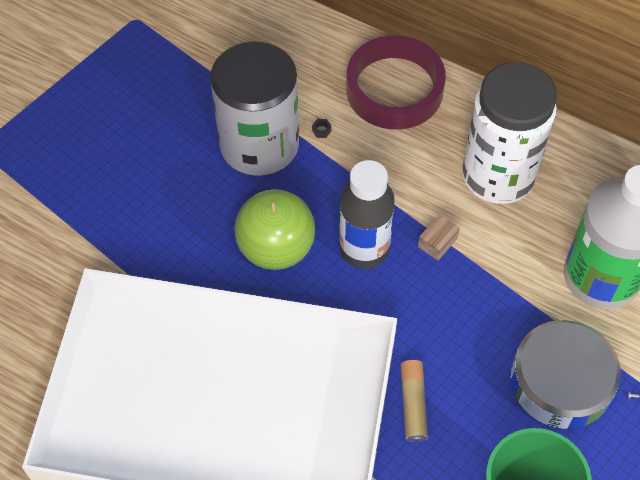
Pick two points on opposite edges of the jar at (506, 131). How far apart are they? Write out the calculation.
Actual size ≈ 6.6 cm
Opposite edges: (471, 121), (546, 144)
Apparent size = √((546 - 471)² + (144 - 121)²) = 78 px
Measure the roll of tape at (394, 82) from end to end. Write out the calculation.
Actual size ≈ 9.2 cm
Opposite edges: (346, 82), (444, 82)
Apparent size = 444 - 346 = 98 px
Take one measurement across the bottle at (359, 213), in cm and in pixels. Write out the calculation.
Actual size ≈ 4.3 cm
Opposite edges: (340, 213), (392, 215)
Apparent size = √((392 - 340)² + (215 - 213)²) = 52 px
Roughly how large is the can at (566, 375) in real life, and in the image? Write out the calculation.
Actual size ≈ 8.4 cm
Opposite edges: (517, 350), (612, 398)
Apparent size = √((612 - 517)² + (398 - 350)²) = 106 px
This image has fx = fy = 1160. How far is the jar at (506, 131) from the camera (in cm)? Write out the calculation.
Depth = focal length · actual size / apparent size = 1160 · 6.6 / 78 = 98.2 cm
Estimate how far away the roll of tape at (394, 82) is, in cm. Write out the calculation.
Depth = focal length · actual size / apparent size = 1160 · 9.2 / 98 = 108.9 cm
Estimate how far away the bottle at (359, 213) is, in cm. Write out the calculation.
Depth = focal length · actual size / apparent size = 1160 · 4.3 / 52 = 95.9 cm
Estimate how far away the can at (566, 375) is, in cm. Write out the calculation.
Depth = focal length · actual size / apparent size = 1160 · 8.4 / 106 = 91.9 cm
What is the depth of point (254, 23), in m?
1.155
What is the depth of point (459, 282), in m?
1.011
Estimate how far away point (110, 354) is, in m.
0.976
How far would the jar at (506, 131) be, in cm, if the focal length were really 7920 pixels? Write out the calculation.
Depth = focal length · actual size / apparent size = 7920 · 6.6 / 78 = 670.2 cm
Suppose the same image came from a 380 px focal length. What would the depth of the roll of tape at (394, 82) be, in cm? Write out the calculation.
Depth = focal length · actual size / apparent size = 380 · 9.2 / 98 = 35.7 cm
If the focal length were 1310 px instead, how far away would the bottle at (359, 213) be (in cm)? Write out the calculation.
Depth = focal length · actual size / apparent size = 1310 · 4.3 / 52 = 108.3 cm
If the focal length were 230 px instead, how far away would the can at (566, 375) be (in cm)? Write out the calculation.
Depth = focal length · actual size / apparent size = 230 · 8.4 / 106 = 18.2 cm
